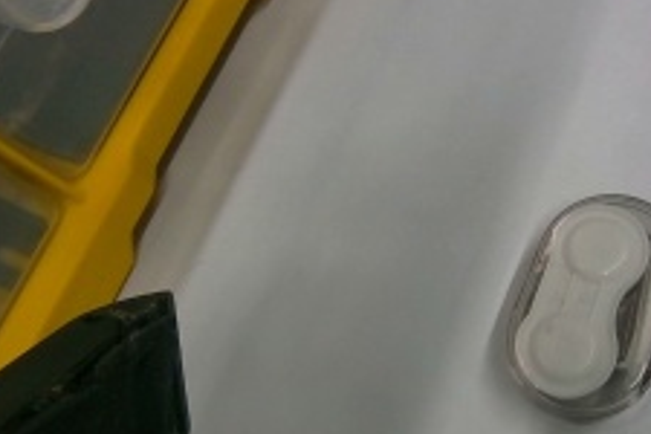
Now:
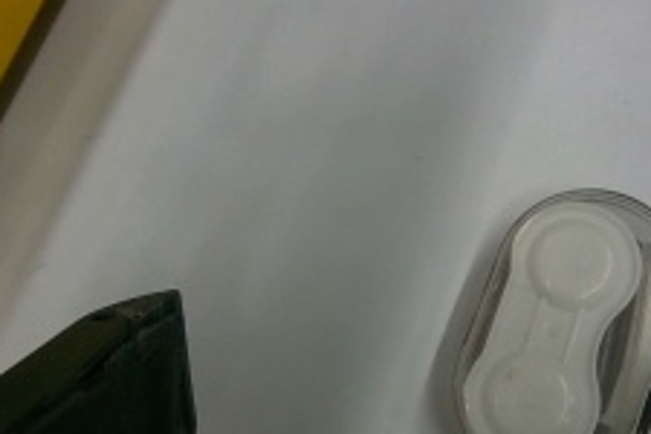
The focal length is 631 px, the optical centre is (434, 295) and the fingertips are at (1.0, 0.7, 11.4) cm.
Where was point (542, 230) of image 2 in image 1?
[574, 225]
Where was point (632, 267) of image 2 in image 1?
[642, 251]
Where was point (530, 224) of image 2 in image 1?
[565, 220]
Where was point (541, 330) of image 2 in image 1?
[573, 297]
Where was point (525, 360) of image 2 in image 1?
[561, 318]
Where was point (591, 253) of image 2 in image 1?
[611, 241]
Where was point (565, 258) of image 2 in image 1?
[592, 245]
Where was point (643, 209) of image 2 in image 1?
out of view
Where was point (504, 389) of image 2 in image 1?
[545, 339]
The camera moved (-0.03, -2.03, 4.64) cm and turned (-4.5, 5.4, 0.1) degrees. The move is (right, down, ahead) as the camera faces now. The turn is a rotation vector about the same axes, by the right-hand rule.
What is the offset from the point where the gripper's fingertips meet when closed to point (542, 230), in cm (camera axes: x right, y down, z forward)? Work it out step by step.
In image 1: (574, 225)
Lens distortion: small
With the camera's turn undone = (574, 225) rotated by (4.5, -5.4, -0.1) degrees = (514, 176)
Disparity in y = 176 − 230 = -54 px
Pixels from centre = 176 − 295 = -119 px
Depth = (focal length × move down − pixels from centre × move ahead) / disparity = (631 × (-2.03) − (-119) × 4.64) / (-54) = (-1280.93 − (-552.16)) / (-54) = -728.77 / (-54) = 13.5 cm
Right of the camera = (x − centre x) × depth / focal length = (542 − 434) × 13.5 / 631 = 2.3 cm
Down from the camera = (y − centre y) × depth / focal length = (230 − 295) × 13.5 / 631 = -1.4 cm
Offset = (right, down, depth) − fingertips = (2.3, -1.4, 13.5) − (1.0, 0.7, 11.4) = (1.3, -2.1, 2.1) cm
Is that point where the fingertips would close? no
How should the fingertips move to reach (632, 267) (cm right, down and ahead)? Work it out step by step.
In image 1: (642, 251)
Lens distortion: small
With the camera's turn undone = (642, 251) rotated by (4.5, -5.4, -0.1) degrees = (579, 202)
Disparity in y = 202 − 267 = -65 px
Pixels from centre = 202 − 295 = -93 px
Depth = (focal length × move down − pixels from centre × move ahead) / disparity = (631 × (-2.03) − (-93) × 4.64) / (-65) = (-1280.93 − (-431.52)) / (-65) = -849.41 / (-65) = 13.1 cm
Right of the camera = (x − centre x) × depth / focal length = (632 − 434) × 13.1 / 631 = 4.1 cm
Down from the camera = (y − centre y) × depth / focal length = (267 − 295) × 13.1 / 631 = -0.6 cm
Offset = (right, down, depth) − fingertips = (4.1, -0.6, 13.1) − (1.0, 0.7, 11.4) = (3.1, -1.3, 1.7) cm
Is that point where the fingertips would close? no
